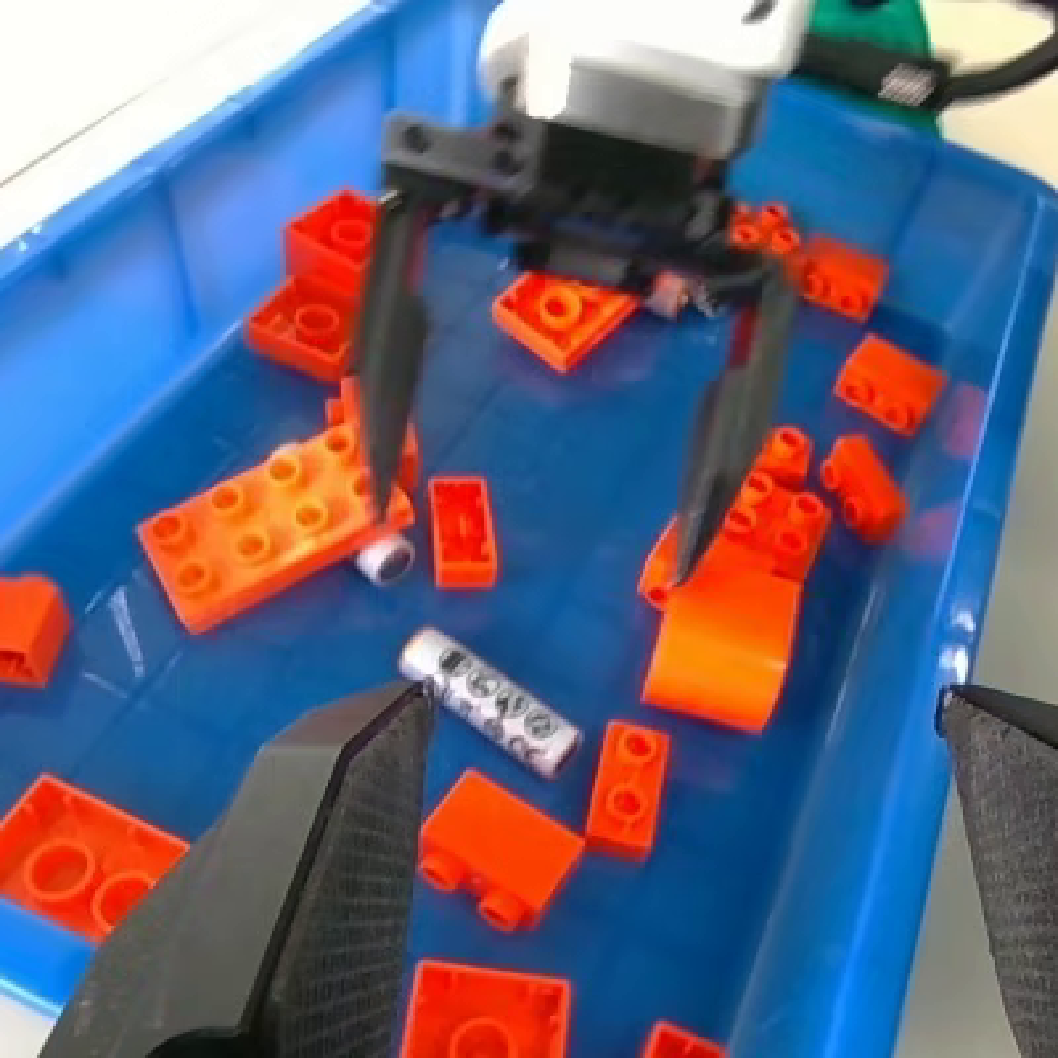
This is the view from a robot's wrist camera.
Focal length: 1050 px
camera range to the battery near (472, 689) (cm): 23.6
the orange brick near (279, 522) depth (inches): 9.8
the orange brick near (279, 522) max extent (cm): 5.3
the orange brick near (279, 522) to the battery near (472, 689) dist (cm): 6.3
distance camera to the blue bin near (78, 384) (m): 0.254
